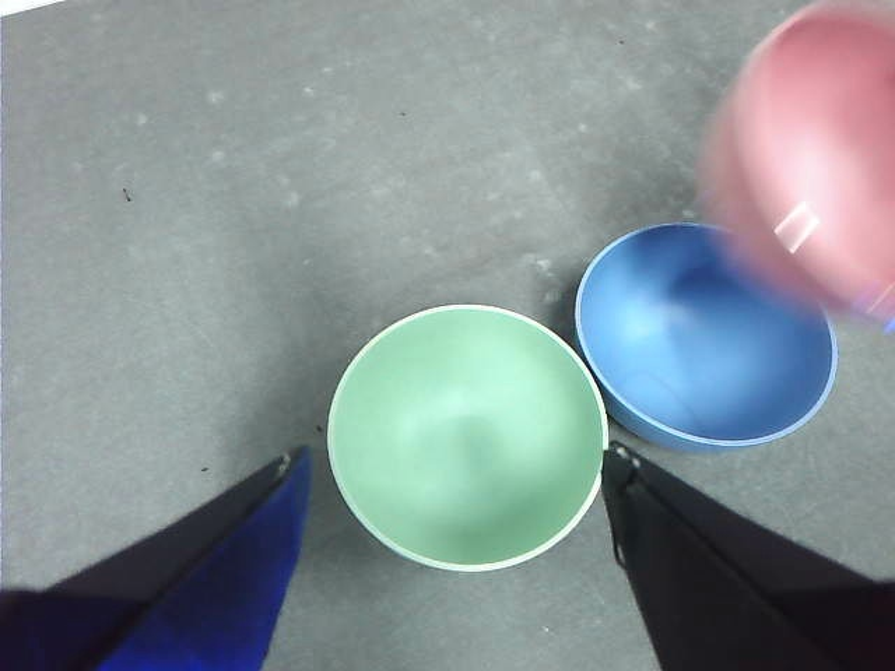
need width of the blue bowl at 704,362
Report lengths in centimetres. Around 14.5 cm across.
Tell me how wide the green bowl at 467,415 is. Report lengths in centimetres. 14.7 cm, roughly.
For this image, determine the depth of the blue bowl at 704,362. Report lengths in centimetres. Roughly 42.5 cm.
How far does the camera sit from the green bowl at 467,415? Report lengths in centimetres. 41.0 cm from the camera.
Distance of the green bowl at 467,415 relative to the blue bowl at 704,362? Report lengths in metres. They're about 0.162 m apart.
